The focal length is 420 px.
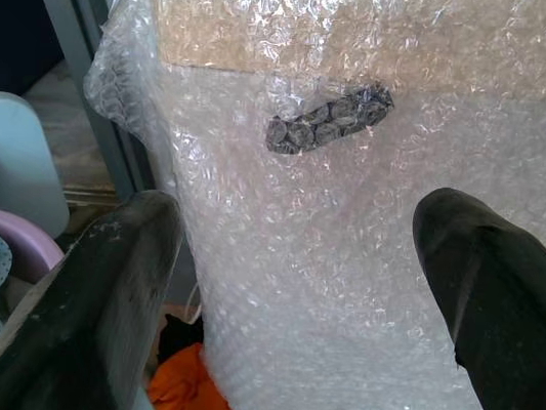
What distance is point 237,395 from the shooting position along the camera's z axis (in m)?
0.309

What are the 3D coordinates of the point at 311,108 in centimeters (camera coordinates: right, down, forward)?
(1.6, -3.9, 16.3)

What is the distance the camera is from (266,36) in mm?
151

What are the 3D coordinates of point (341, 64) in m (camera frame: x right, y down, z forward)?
(0.026, -0.053, 0.151)

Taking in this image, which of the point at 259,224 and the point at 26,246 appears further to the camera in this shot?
the point at 26,246

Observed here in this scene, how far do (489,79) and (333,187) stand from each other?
0.242 feet

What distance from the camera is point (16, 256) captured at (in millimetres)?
358

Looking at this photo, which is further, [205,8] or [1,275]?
[1,275]

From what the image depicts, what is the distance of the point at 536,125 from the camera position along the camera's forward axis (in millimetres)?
149

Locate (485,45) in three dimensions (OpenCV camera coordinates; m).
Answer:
(0.073, -0.054, 0.137)

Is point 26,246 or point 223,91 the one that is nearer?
point 223,91

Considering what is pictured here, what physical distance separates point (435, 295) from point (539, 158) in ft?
0.327

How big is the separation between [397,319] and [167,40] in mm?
177

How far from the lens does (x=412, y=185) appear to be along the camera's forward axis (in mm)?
175

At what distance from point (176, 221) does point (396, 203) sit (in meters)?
0.110

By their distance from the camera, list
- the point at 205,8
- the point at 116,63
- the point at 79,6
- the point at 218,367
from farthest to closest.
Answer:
the point at 79,6 > the point at 218,367 > the point at 116,63 > the point at 205,8

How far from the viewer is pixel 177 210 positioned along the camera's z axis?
107 millimetres

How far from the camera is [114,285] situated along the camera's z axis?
0.064m

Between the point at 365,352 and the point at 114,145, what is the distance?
0.748 m

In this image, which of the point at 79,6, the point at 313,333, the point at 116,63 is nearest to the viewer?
the point at 116,63

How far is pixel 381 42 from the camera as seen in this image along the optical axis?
144 millimetres

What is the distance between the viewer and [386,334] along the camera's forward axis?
0.229 metres

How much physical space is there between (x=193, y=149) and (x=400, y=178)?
0.096 m
